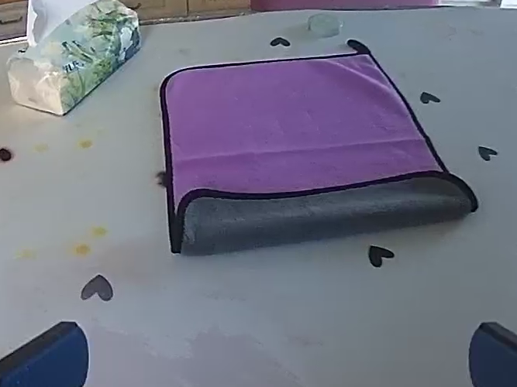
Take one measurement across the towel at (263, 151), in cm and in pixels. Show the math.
Physical size ~ 30.1 cm
Opposite edges: (164, 166), (423, 128)
Apparent size = sqrt((423 - 164)**2 + (166 - 128)**2) = 262 px
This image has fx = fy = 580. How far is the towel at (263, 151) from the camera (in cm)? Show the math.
Depth = focal length * physical size / apparent size = 580 * 30.1 / 262 = 66.6 cm
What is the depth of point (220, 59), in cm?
76.5
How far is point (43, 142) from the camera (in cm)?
62.4
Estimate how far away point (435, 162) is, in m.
0.62
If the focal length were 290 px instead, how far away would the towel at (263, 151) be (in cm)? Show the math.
Depth = focal length * physical size / apparent size = 290 * 30.1 / 262 = 33.3 cm
